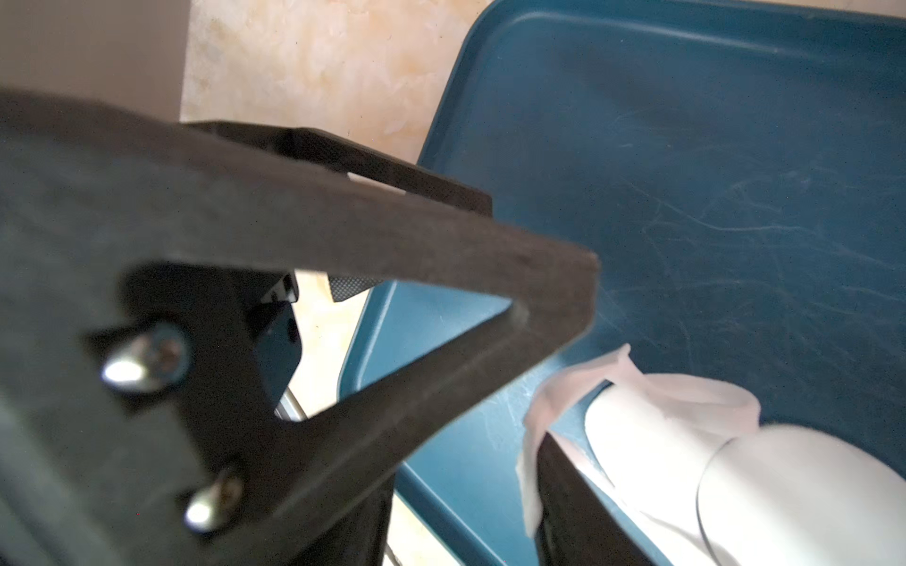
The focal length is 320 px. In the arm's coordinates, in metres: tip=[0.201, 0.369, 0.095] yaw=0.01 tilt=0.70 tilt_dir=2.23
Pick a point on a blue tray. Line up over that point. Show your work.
Blue tray: at (687, 136)
Where the gripper would land: (526, 394)
Error right in the picture ≈ 0.072 m
Error up in the picture ≈ 0.110 m
Picture right, in the arm's axes = (cos(yaw), sin(yaw)) = (cos(0.01), sin(0.01)) = (1.000, 0.010)
Picture up, in the arm's axes = (-sin(yaw), cos(yaw)) = (-0.010, 1.000)
Move = error right * picture right + error up * picture up = 0.072 * (1.000, 0.010) + 0.110 * (-0.010, 1.000) = (0.071, 0.111) m
New position = tip + move = (0.201, 0.369) + (0.071, 0.111) = (0.272, 0.480) m
Distance to move = sqrt(0.071^2 + 0.111^2) = 0.132 m
Lined up before moving (within 0.02 m)? 0.132 >= 0.02, so no
